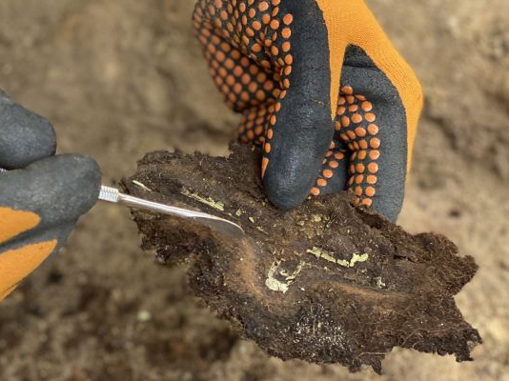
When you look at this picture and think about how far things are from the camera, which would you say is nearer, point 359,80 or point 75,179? Point 75,179
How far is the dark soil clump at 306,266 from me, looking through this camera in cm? Roughly 40.1 cm
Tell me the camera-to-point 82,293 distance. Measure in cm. Roughly 49.3 cm
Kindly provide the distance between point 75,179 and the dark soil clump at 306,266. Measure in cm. Roughly 10.9 cm
